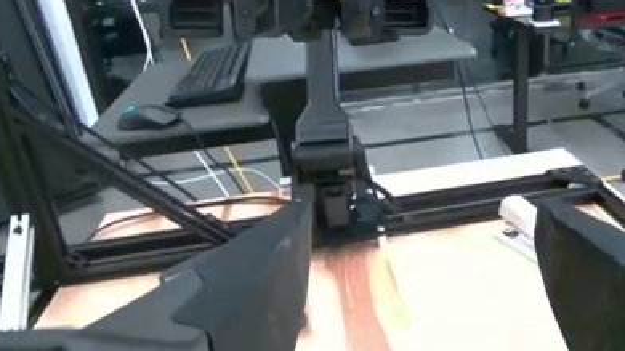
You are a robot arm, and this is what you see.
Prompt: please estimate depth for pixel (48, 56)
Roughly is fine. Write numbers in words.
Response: Three thousand one hundred fifty-five millimetres.

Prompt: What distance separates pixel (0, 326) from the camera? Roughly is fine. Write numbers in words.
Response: Six hundred thirty-three millimetres.

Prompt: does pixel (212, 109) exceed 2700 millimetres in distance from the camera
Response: No.

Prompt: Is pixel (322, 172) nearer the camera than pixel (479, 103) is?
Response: Yes.

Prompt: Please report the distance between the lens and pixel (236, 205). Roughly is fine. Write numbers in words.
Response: Eight hundred forty-one millimetres.

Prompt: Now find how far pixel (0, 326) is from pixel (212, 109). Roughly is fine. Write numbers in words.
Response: Five hundred seventy millimetres.

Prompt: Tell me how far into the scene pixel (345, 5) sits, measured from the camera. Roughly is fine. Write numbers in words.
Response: Three hundred twenty-one millimetres.

